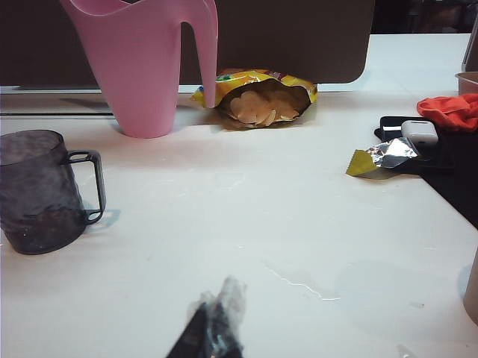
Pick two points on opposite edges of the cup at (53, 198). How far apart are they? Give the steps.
Physical size ≈ 11.6 cm
Edge pixels: (53, 130), (53, 250)
Size in pixels = 250 − 130 = 120 px
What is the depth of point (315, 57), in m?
0.684
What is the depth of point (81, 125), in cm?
60.5
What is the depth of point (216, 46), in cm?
47.9
